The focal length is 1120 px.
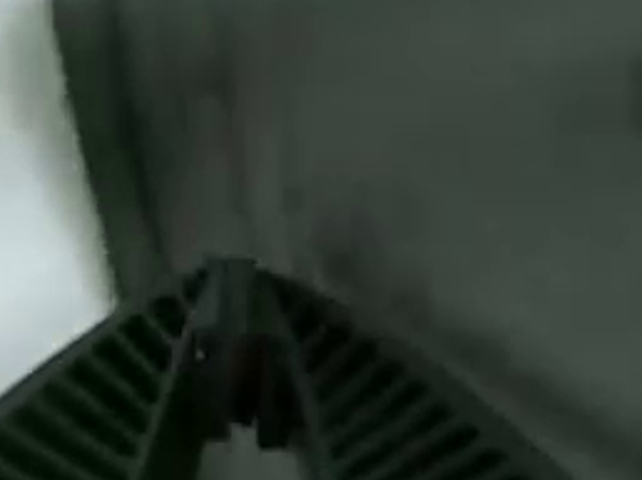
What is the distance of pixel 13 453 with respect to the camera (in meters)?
0.098

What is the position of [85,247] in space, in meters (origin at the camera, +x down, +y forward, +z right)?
(0.001, 0.165, -0.034)

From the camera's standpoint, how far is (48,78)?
0.517 feet

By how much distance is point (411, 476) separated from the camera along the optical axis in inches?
3.74

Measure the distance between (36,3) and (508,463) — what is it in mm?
96

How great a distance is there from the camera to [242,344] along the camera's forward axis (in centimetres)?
11.8

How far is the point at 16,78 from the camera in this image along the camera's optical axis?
0.505ft

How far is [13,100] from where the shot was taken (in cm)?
15.5

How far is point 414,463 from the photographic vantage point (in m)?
0.096

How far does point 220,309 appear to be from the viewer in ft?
0.389

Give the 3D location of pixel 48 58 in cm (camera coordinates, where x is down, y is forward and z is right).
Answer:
(-2.6, 15.7, -3.8)

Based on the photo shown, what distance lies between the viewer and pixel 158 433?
103 mm

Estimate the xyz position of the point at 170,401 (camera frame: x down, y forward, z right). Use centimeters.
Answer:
(1.5, 10.6, -1.4)
